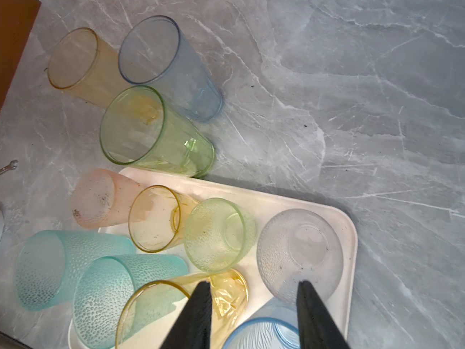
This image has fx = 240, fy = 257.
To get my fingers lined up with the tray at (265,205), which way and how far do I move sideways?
Right: 0.5 inches.
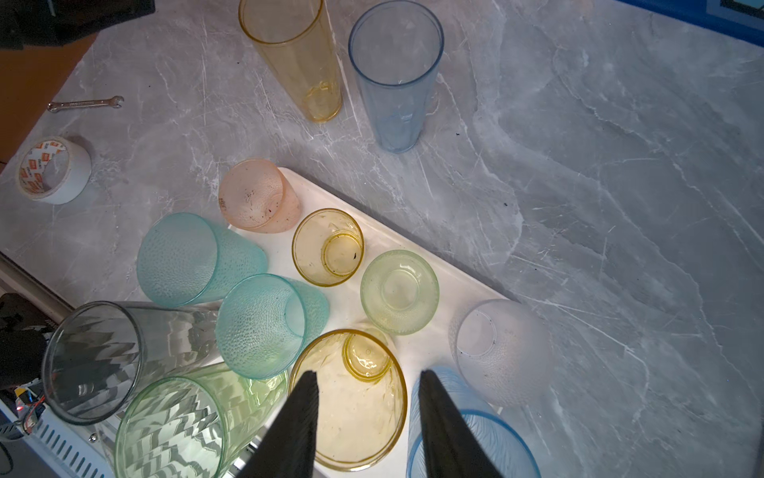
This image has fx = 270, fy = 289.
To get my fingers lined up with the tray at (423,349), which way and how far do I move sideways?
Right: 2.4 inches.
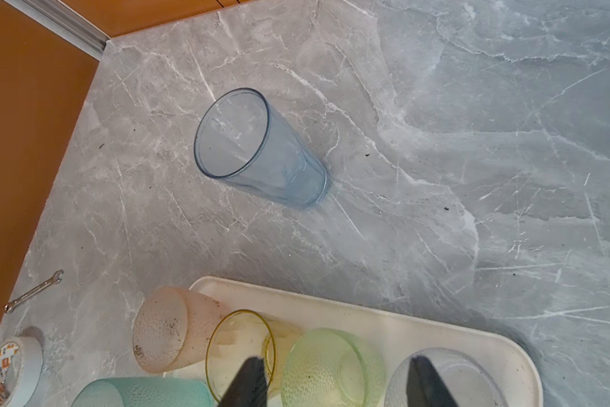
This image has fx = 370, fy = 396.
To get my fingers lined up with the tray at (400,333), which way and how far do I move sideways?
Right: 2.2 inches.
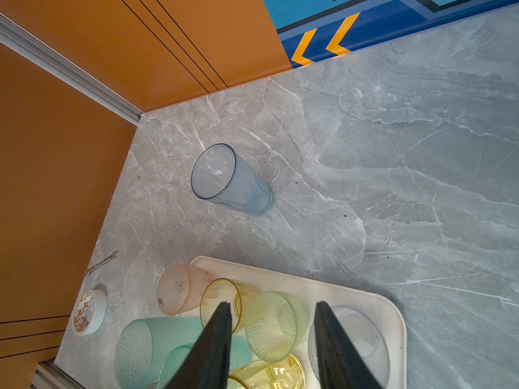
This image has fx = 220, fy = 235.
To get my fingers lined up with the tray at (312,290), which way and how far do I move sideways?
Right: 2.3 inches.
